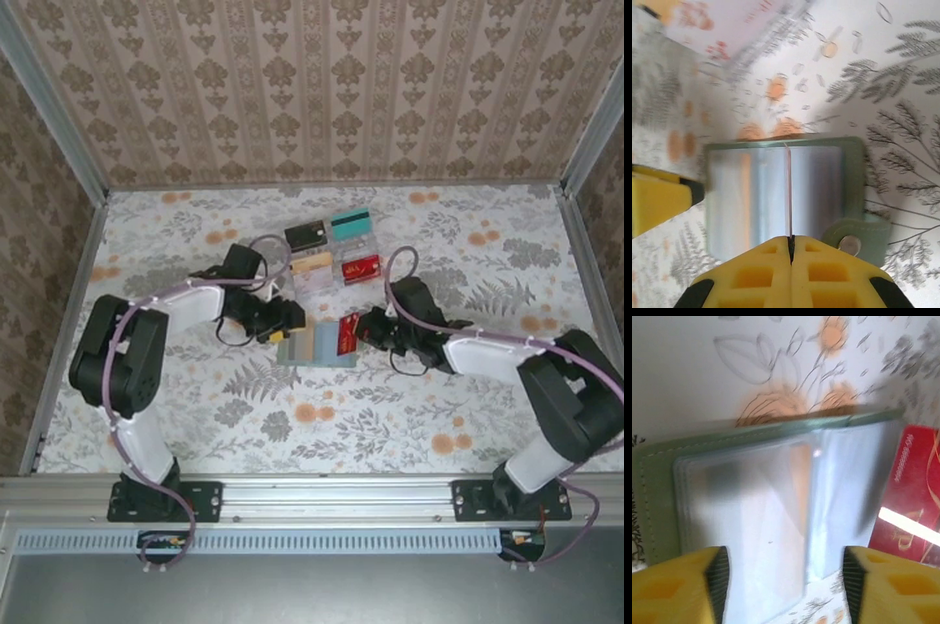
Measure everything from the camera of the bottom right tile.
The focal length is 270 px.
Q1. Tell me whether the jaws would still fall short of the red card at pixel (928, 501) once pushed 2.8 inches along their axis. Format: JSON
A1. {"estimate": false}

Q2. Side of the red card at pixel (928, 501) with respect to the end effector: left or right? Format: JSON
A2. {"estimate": "right"}

